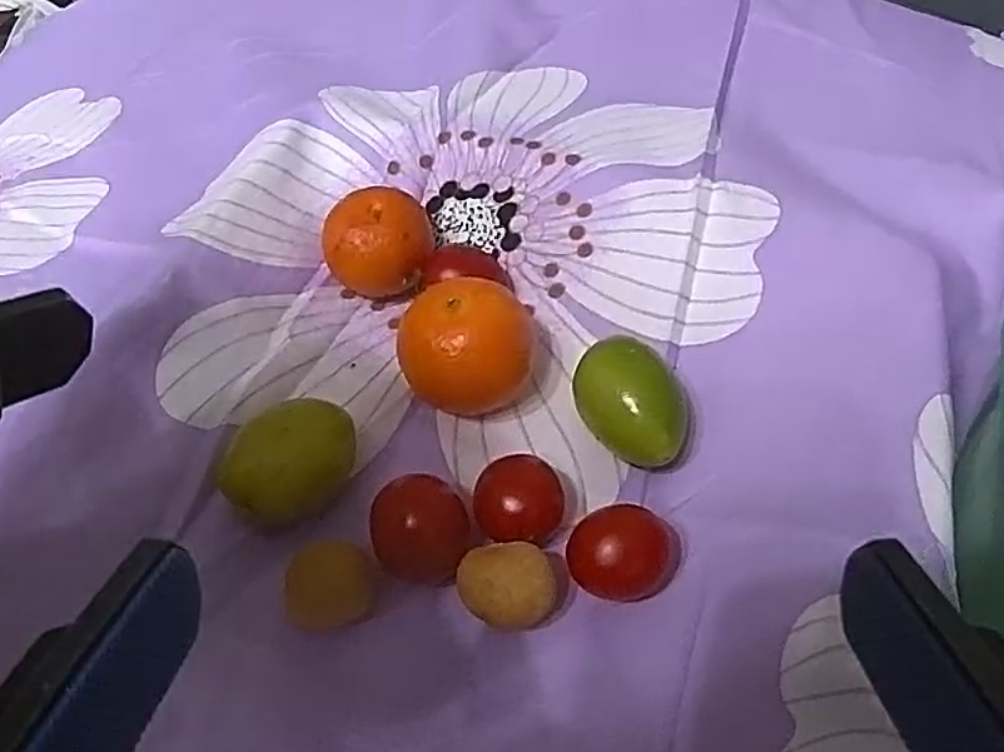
> left or right: which way does the green fruit at (626, 393) go to reach the orange at (466, 330)?
left
> With an aperture of 8 cm, is the gripper too narrow for the green fruit at (626, 393)?
No
> Is the orange at (466, 330) narrow enough for the jaws at an opening of 6.6 cm?
Yes
